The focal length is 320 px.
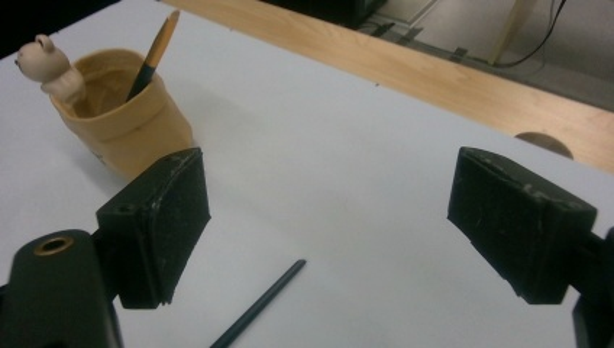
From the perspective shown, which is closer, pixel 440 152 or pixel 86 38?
pixel 440 152

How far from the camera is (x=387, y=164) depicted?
9.85 inches

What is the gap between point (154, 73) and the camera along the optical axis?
0.211 meters

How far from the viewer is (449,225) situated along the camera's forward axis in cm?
21.6

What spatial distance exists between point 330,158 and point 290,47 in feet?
0.657

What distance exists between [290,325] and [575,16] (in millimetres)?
2102

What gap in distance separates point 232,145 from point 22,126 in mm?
217

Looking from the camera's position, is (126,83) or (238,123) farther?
(238,123)

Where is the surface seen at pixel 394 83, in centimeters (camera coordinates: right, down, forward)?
(9.5, -9.8, 34.0)

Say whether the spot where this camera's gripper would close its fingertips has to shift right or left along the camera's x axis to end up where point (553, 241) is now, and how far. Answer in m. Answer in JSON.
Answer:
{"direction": "right", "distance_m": 0.045}

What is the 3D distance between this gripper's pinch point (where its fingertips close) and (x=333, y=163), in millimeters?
143

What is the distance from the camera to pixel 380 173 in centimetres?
24.6

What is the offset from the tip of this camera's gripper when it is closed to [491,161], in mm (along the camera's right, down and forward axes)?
(42, -10, -27)

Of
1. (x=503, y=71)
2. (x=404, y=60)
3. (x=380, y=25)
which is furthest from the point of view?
(x=380, y=25)

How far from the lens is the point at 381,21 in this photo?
67.15 inches

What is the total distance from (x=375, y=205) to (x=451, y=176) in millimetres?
64

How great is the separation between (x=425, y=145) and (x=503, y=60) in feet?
4.823

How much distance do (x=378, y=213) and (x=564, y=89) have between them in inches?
58.25

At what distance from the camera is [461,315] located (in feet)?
0.598

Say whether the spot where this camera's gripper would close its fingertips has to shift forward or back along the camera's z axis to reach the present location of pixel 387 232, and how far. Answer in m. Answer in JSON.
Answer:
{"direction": "forward", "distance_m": 0.104}

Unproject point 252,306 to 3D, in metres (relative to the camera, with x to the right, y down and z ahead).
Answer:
(-0.033, 0.081, 0.191)

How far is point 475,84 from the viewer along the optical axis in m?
0.330

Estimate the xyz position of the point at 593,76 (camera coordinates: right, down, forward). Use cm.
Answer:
(118.1, -40.2, 129.1)

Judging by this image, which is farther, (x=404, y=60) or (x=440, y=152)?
(x=404, y=60)

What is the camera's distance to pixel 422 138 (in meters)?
0.263

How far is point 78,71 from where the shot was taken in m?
0.226

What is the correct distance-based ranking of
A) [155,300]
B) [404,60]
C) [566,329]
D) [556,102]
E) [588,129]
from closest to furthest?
[155,300], [566,329], [588,129], [556,102], [404,60]
